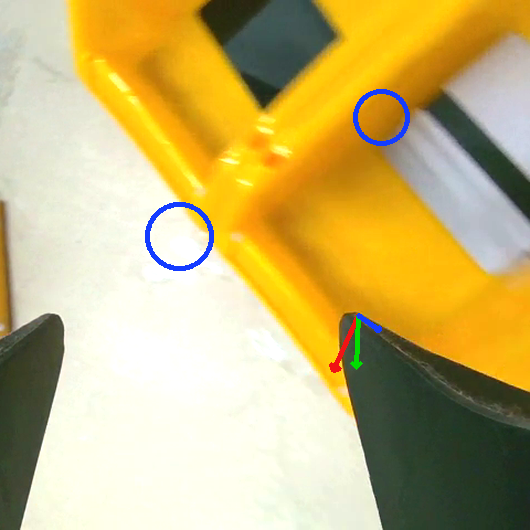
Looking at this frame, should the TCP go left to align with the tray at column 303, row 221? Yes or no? no
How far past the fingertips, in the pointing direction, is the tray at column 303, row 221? 4.1 inches in the pointing direction.
